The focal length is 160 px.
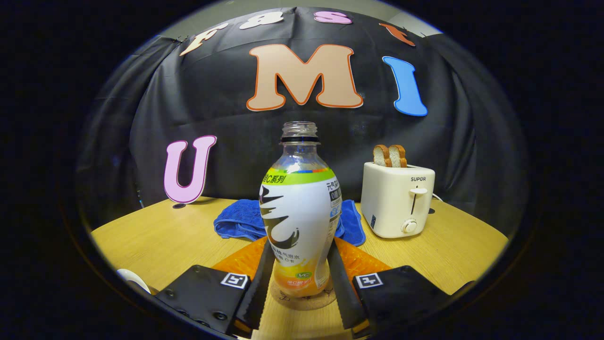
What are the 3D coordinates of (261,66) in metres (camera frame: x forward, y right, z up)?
(0.373, -0.141, 0.406)

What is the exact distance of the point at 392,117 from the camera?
0.43 meters

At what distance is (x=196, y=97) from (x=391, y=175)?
70.0 cm

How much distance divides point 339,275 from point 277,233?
5.5 centimetres

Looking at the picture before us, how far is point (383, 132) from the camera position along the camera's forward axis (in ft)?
1.46

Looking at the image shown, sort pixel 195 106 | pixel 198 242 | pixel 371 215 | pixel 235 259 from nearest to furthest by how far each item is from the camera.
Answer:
pixel 235 259 → pixel 198 242 → pixel 371 215 → pixel 195 106

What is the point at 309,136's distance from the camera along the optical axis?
4.13 inches

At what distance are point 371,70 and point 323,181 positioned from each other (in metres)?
0.57

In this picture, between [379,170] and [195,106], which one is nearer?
[379,170]

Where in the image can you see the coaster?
(302, 301)

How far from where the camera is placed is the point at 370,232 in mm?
313

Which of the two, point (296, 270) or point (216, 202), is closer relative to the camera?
point (296, 270)

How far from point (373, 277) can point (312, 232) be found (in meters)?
0.05

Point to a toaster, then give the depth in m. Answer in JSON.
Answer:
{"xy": [397, 200], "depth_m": 0.244}

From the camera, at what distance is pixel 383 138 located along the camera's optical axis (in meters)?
0.45

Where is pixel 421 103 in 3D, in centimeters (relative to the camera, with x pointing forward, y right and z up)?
(40.2, 47.1, 31.7)

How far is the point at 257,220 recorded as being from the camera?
1.068 feet

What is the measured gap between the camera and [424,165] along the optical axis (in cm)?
46.5

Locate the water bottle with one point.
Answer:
(299, 208)

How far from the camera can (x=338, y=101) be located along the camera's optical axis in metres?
0.42
